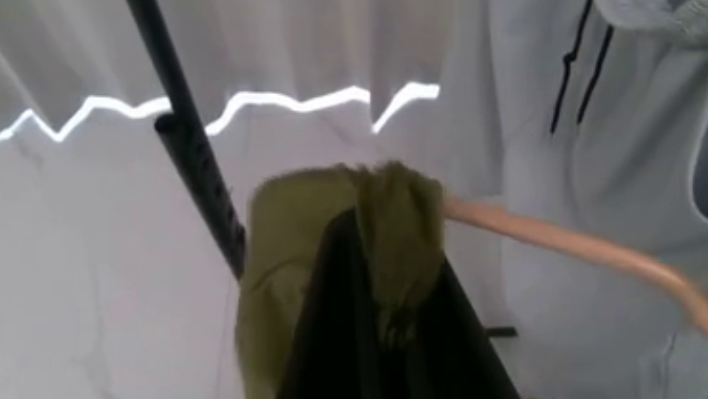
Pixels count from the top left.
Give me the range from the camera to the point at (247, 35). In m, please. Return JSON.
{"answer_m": 1.395}

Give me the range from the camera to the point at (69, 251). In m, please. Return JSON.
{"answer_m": 1.334}

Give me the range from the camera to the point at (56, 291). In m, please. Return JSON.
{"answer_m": 1.281}

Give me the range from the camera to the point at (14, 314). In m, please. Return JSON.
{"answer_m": 1.257}

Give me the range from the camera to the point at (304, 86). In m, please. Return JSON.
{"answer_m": 1.510}

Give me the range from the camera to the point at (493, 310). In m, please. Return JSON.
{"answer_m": 1.227}

